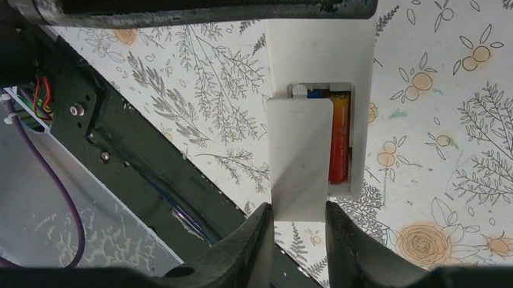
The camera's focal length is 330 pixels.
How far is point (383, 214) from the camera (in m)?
0.267
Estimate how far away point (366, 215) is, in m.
0.273
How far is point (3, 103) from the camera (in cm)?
40.2
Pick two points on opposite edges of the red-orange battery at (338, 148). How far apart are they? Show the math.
Actual size ≈ 3.6 cm
Edges: (338, 184), (340, 92)
Size in pixels = √((340 - 338)² + (184 - 92)²) = 92 px
